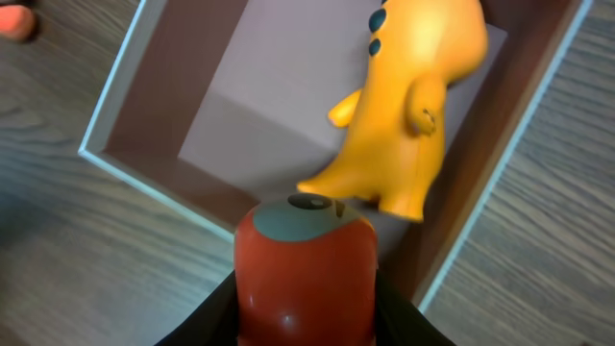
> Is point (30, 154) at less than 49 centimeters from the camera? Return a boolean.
true
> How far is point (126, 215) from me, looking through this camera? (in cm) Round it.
about 26 centimeters
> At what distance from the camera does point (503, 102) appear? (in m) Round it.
about 0.17 meters
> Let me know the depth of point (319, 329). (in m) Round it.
about 0.07 meters
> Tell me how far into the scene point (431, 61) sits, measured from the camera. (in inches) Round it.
about 6 inches
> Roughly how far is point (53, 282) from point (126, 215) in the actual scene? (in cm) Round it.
about 10 centimeters
